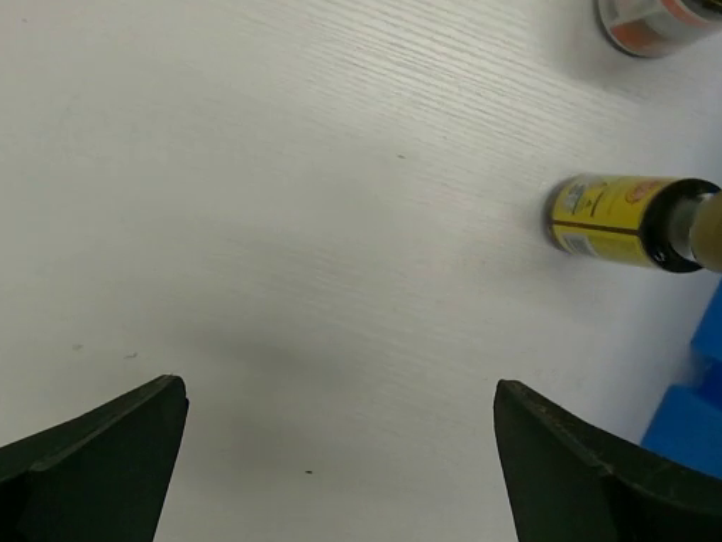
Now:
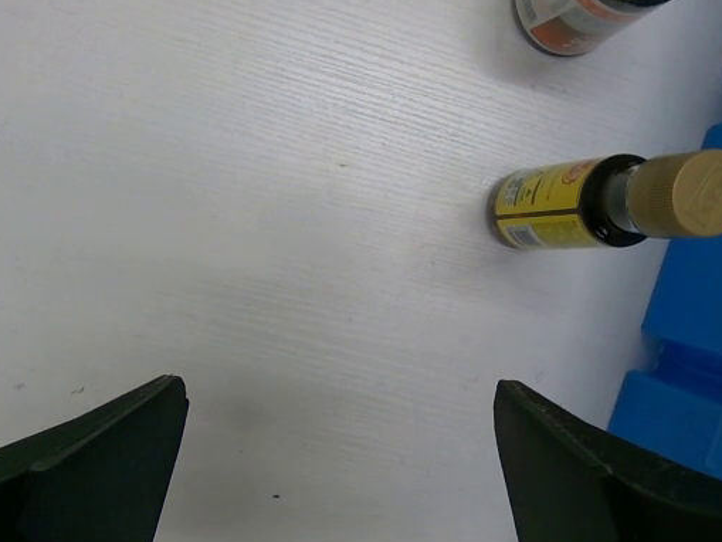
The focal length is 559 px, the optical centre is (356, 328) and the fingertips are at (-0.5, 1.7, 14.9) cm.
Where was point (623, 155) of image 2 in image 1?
[693, 180]
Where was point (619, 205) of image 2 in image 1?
[681, 232]
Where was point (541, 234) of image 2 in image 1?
[596, 247]
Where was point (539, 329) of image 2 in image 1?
[584, 337]
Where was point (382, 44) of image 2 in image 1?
[453, 35]
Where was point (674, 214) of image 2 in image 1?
out of view
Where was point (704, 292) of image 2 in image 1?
out of view
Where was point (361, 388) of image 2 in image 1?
[400, 376]
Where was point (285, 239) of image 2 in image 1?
[339, 225]
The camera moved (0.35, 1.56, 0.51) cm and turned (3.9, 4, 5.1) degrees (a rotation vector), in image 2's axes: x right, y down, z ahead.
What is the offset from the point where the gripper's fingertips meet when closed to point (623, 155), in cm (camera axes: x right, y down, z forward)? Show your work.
Match in image 1: (693, 180)
Lens distortion: small
Corrected for the turn = (693, 180) rotated by (-3.9, -4, -5.1) degrees = (625, 199)
Disparity in y = 199 - 155 = 44 px
Pixels from centre = 199 - 328 = -129 px
Depth = (focal length * move down - pixels from centre * move ahead) / disparity = (559 * 1.56 - (-129) * 0.51) / 44 = (872.04 - (-65.79)) / 44 = 937.83 / 44 = 21.3 cm
Right of the camera: about 10.3 cm
Down from the camera: about -6.7 cm
Offset = (right, down, depth) - fingertips = (10.3, -6.7, 21.3) - (-0.5, 1.7, 14.9) = (10.8, -8.4, 6.4) cm
Between the fingers? no
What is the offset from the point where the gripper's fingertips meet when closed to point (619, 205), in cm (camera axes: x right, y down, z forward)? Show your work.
Match in image 1: (681, 232)
Lens distortion: small
Corrected for the turn = (681, 232) rotated by (-3.9, -4, -5.1) degrees = (620, 248)
Disparity in y = 248 - 205 = 43 px
Pixels from centre = 248 - 328 = -80 px
Depth = (focal length * move down - pixels from centre * move ahead) / disparity = (559 * 1.56 - (-80) * 0.51) / 43 = (872.04 - (-40.8)) / 43 = 912.84 / 43 = 21.2 cm
Right of the camera = (x - centre x) * depth / focal length = (619 - 356) * 21.2 / 559 = 10.0 cm
Down from the camera = (y - centre y) * depth / focal length = (205 - 328) * 21.2 / 559 = -4.7 cm
Offset = (right, down, depth) - fingertips = (10.0, -4.7, 21.2) - (-0.5, 1.7, 14.9) = (10.5, -6.4, 6.3) cm
Between the fingers? no
